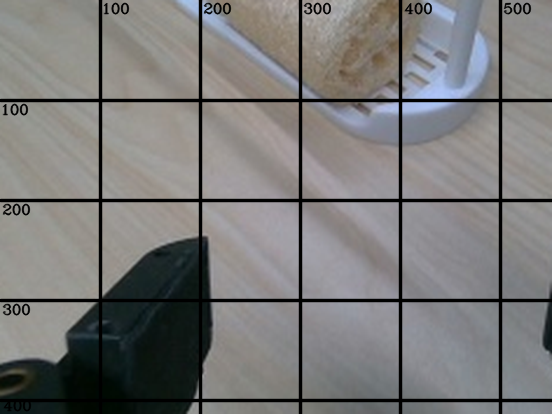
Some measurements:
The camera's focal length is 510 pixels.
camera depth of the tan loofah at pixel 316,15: 168 millimetres
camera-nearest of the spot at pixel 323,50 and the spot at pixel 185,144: the spot at pixel 323,50
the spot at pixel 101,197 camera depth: 192 millimetres
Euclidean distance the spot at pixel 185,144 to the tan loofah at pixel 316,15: 70 millimetres
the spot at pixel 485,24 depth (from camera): 217 millimetres
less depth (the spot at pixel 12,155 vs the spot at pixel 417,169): the spot at pixel 417,169
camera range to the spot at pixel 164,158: 199 millimetres
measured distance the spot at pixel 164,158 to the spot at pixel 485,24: 148 millimetres
